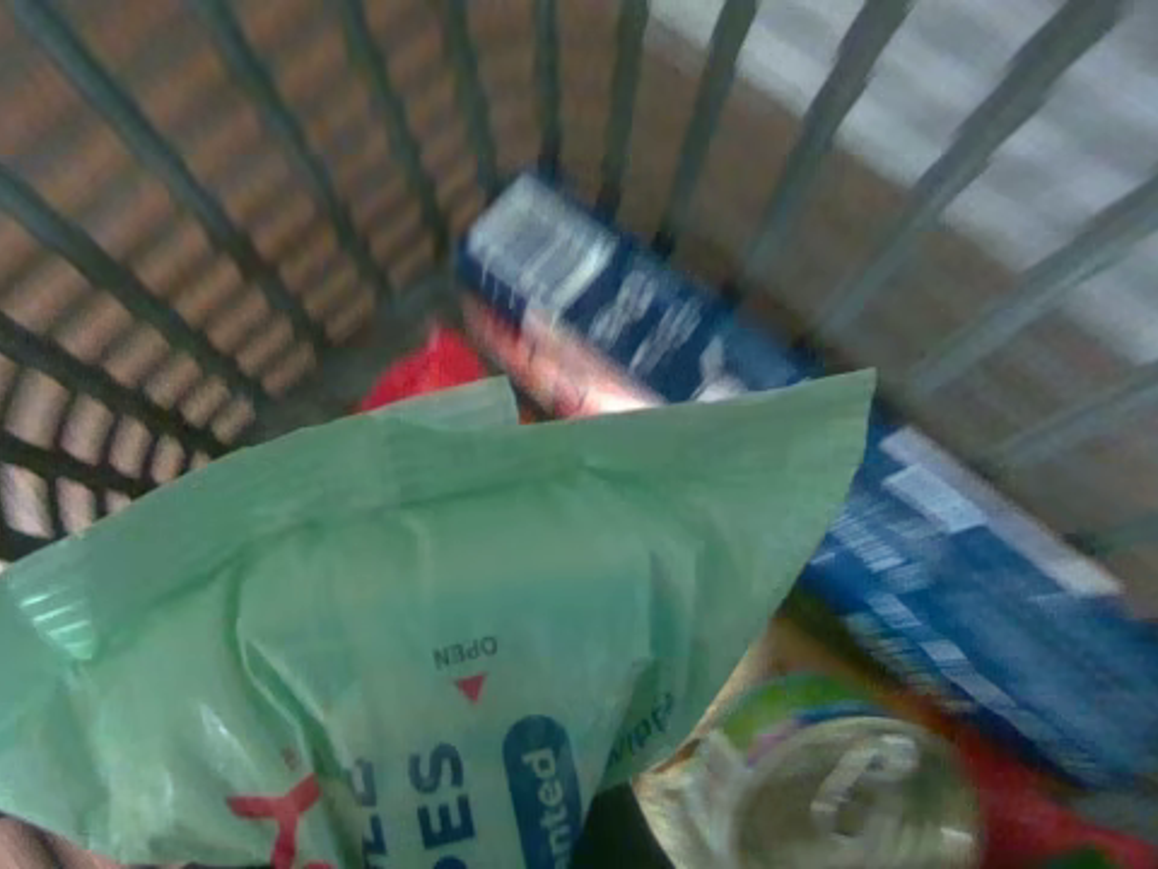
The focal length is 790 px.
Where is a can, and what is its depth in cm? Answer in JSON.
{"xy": [855, 797], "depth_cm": 22.7}
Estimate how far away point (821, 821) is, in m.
0.23
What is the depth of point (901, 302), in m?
0.24
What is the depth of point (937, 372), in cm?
25.4
